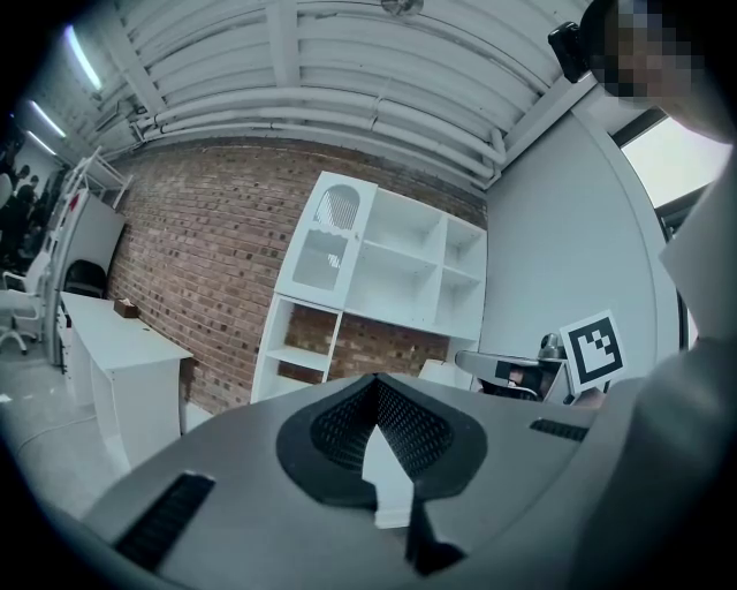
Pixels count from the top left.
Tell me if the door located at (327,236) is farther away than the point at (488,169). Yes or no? No.
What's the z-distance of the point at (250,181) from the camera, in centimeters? Somewhere near 101.4 centimeters.
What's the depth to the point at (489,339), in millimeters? Roughly 1124 millimeters.
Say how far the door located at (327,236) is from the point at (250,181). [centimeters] It comes to 96.4 centimeters.
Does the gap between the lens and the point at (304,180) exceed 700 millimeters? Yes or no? Yes.
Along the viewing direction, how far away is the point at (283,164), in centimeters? Roughly 108.2 centimeters.
